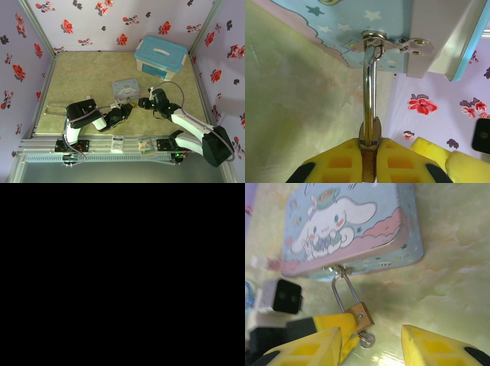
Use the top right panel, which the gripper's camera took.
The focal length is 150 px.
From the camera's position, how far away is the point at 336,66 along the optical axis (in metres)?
0.13

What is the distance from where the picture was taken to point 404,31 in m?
0.06

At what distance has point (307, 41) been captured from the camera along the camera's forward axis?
90mm

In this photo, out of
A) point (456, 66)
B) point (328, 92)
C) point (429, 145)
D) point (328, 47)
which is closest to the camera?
point (328, 47)

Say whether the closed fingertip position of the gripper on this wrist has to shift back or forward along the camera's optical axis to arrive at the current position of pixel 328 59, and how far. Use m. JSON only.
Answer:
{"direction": "forward", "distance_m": 0.021}

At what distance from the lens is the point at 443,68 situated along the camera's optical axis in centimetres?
36.4

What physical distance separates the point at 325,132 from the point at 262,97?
0.232 feet

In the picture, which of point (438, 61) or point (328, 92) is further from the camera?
point (438, 61)

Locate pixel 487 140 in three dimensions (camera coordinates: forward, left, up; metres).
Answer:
(0.176, -0.142, -0.059)

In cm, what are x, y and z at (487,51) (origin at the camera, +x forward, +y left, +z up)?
(64.7, -52.1, 17.5)

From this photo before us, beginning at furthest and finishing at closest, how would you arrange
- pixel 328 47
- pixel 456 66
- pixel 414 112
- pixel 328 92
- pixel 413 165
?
pixel 414 112 → pixel 456 66 → pixel 328 92 → pixel 328 47 → pixel 413 165

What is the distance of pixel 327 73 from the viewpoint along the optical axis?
0.12 metres

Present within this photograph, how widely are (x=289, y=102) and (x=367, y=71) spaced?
50 millimetres

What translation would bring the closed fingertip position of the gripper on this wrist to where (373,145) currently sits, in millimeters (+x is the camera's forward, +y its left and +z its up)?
(-15, -2, 1)

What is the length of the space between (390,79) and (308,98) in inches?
17.59

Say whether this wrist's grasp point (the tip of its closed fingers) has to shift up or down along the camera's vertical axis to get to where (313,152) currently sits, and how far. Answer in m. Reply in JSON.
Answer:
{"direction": "down", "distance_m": 0.017}

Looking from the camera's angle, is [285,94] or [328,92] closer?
[285,94]

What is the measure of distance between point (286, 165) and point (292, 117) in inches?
1.12

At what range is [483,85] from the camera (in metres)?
0.61

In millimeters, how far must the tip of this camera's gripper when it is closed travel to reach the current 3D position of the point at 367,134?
18

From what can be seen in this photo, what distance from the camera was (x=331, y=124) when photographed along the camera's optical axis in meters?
0.14

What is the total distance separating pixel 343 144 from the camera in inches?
3.23

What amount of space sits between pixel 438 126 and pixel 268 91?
64.0cm

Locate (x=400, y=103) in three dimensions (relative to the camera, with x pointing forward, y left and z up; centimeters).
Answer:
(65.3, -14.2, -5.3)

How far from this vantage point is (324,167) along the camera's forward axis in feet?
0.20

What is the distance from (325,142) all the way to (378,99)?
0.788ft

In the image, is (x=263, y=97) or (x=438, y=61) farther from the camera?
(x=438, y=61)
